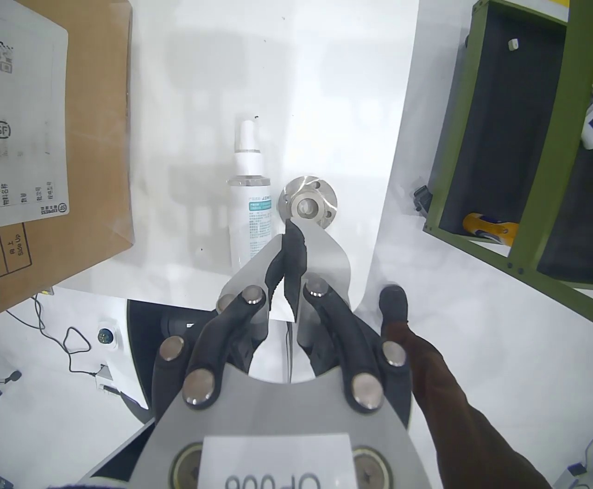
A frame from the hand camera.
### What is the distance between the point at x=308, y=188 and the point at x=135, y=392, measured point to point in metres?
0.934

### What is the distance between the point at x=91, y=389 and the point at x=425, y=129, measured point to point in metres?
2.086

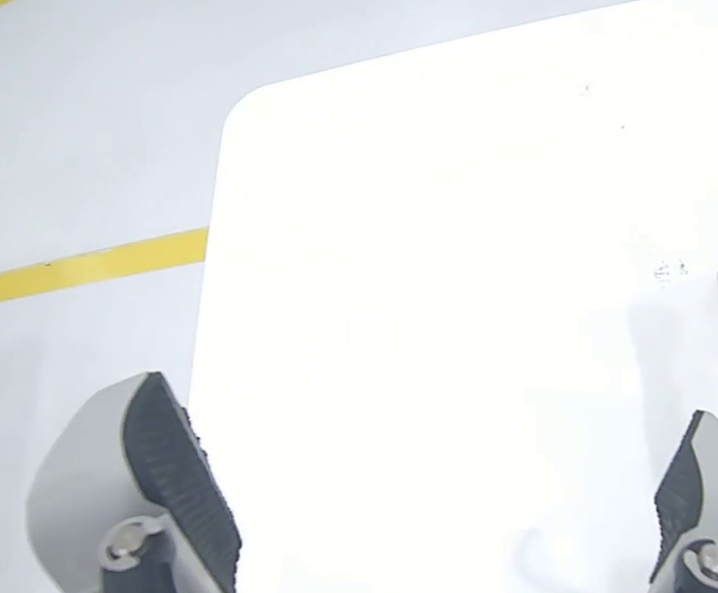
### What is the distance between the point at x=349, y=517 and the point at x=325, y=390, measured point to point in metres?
0.105

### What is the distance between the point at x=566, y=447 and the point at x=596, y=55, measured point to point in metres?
0.355

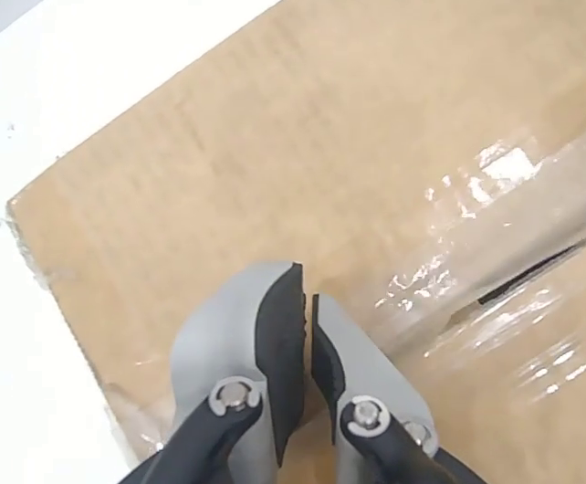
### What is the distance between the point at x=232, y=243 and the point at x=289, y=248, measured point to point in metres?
0.020

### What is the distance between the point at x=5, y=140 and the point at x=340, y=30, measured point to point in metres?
0.337

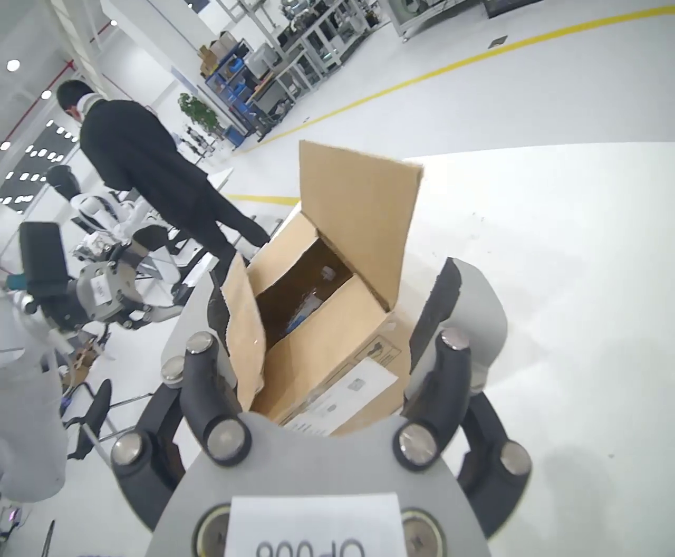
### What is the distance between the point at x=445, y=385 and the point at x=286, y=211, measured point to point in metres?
2.524

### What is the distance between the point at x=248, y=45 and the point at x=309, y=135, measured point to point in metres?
3.457

